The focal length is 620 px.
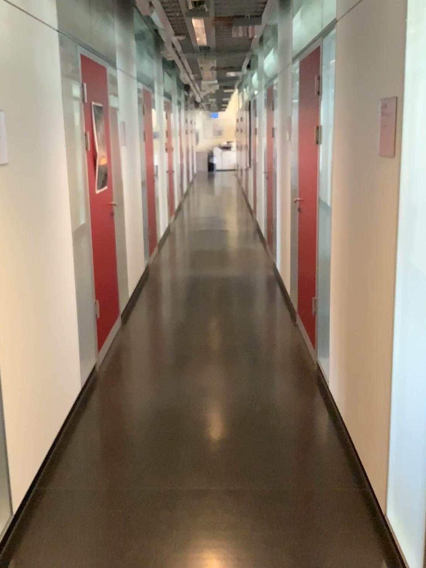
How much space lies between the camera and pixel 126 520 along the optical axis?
103 inches

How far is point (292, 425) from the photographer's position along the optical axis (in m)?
3.43

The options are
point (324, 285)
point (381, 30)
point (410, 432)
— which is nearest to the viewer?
point (410, 432)

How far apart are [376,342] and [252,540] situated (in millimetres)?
928

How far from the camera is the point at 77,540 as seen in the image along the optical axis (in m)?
2.50

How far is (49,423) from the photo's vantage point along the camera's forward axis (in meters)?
3.03

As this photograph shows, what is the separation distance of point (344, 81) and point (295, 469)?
1907 millimetres

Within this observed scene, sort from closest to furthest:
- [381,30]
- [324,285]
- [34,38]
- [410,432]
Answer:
[410,432]
[381,30]
[34,38]
[324,285]

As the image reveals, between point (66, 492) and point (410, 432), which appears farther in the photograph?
point (66, 492)

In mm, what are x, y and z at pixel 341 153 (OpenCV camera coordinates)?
(661, -671, 3156)

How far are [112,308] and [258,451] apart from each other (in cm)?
210

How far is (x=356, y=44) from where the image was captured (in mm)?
2779

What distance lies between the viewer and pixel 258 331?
16.0 feet

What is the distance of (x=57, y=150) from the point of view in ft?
10.8

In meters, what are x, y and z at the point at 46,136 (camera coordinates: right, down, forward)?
(-0.84, -0.74, 3.03)

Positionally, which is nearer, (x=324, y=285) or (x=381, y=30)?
(x=381, y=30)

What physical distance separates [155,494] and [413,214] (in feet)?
5.53

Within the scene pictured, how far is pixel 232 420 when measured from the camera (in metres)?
3.50

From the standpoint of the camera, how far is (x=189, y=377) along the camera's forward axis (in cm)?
409

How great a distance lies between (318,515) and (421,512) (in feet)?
2.21

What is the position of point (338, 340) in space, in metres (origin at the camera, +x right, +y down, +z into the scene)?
(0.68, 0.30, 3.37)

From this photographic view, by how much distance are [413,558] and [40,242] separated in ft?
6.64
